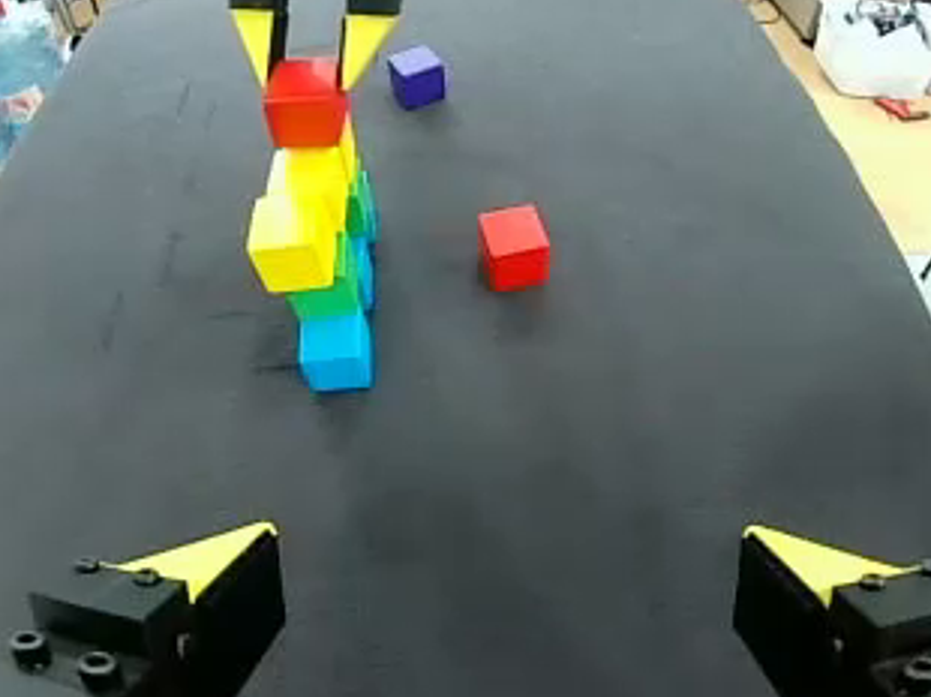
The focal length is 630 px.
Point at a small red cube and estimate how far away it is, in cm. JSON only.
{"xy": [515, 238], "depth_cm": 32.6}
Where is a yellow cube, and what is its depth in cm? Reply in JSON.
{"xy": [292, 253], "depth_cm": 25.2}
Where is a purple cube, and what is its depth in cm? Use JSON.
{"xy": [412, 67], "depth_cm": 41.3}
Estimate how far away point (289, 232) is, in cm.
25.2
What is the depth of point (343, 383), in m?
0.302
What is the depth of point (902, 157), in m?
1.584
